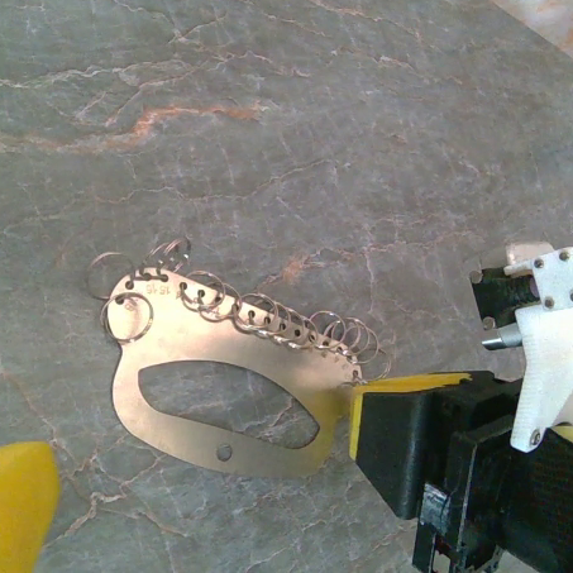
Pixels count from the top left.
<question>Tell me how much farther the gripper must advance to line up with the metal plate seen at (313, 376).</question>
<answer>15.6 centimetres.</answer>
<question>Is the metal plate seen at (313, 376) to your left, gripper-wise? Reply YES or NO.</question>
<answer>NO.</answer>
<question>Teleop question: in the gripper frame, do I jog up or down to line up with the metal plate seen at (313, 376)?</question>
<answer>Down.</answer>
